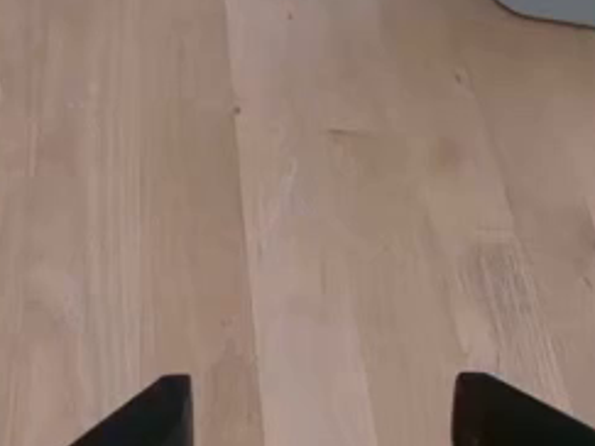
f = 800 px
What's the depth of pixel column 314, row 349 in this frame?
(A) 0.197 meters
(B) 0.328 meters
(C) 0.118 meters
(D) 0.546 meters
B
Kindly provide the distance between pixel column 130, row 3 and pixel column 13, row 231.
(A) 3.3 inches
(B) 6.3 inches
B
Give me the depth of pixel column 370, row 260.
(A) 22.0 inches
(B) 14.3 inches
B
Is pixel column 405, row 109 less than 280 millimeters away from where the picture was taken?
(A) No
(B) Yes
A
